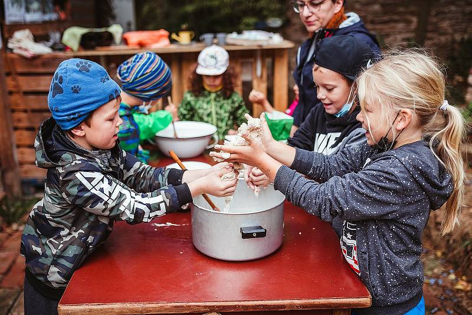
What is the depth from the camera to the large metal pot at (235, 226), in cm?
153.1
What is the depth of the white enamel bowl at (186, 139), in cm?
264.6
